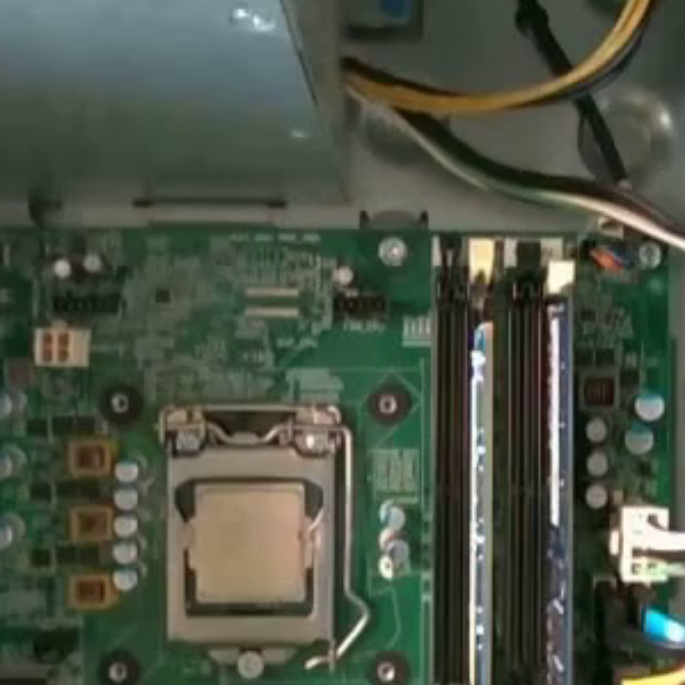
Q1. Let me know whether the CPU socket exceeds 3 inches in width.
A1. Nope

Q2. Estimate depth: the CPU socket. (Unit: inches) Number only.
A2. 9.9

